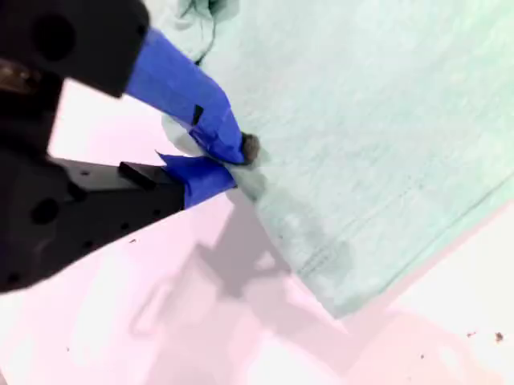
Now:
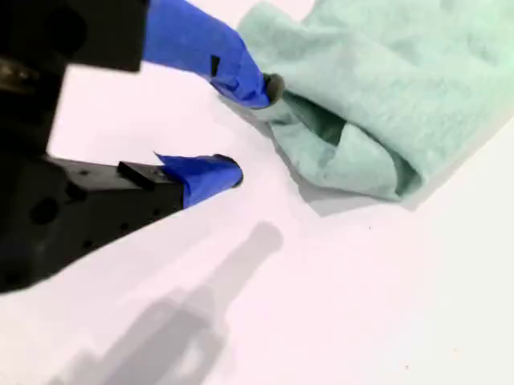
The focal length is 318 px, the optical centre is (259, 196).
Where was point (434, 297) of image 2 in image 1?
[431, 294]
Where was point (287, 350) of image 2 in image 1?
[301, 359]
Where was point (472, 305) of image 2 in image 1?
[470, 300]
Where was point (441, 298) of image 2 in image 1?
[437, 295]
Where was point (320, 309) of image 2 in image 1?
[323, 316]
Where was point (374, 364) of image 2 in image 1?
[380, 368]
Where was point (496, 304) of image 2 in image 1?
[495, 296]
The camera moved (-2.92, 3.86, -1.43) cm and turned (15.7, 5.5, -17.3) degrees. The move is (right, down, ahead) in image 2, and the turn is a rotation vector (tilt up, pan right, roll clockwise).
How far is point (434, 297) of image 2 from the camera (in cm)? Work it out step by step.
Match in image 1: (431, 294)
Lens distortion: small
With the camera's turn undone = (431, 294) rotated by (-15.7, -5.5, 17.3) degrees = (363, 443)
Shift in y = 443 - 297 = 146 px
Pixels from centre = 443 - 196 = 247 px
Depth = (focal length * move down - pixels from centre * move ahead) / shift = (318 * 3.86 - 247 * (-1.43)) / 146 = (1227.48 - (-353.21)) / 146 = 1580.69 / 146 = 10.8 cm
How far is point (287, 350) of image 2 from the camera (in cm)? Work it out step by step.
Match in image 1: (301, 359)
Lens distortion: small
With the camera's turn undone = (301, 359) rotated by (-15.7, -5.5, 17.3) degrees = (200, 491)
Shift in y = 491 - 350 = 141 px
Pixels from centre = 491 - 196 = 295 px
Depth = (focal length * move down - pixels from centre * move ahead) / shift = (318 * 3.86 - 295 * (-1.43)) / 141 = (1227.48 - (-421.85)) / 141 = 1649.33 / 141 = 11.7 cm
